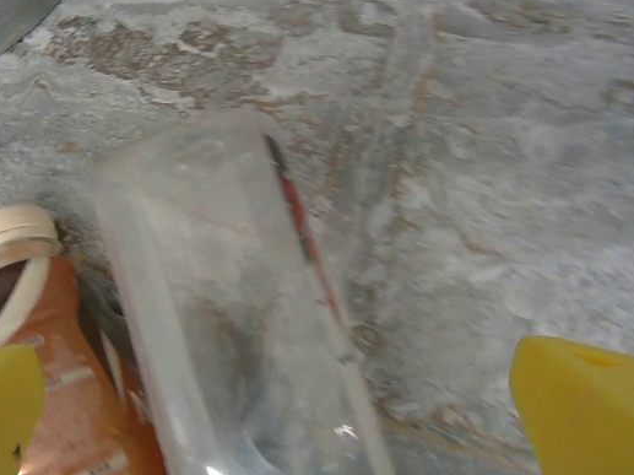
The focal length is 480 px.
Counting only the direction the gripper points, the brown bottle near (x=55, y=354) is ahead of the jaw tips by 54 mm.
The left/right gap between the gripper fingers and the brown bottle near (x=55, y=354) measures 75 mm to the left.
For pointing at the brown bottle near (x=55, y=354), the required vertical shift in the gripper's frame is down.
